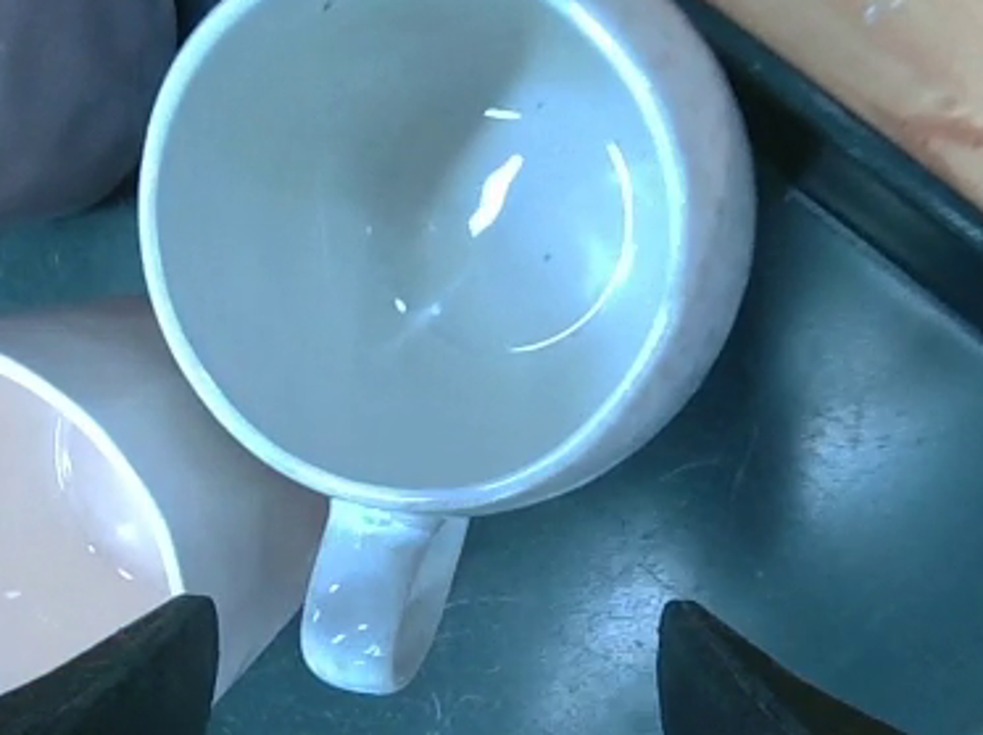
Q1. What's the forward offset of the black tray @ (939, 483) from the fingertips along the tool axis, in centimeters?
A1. 5.9 cm

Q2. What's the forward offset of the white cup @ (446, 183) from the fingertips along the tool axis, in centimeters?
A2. 10.4 cm

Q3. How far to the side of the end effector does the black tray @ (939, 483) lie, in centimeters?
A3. 10.4 cm right

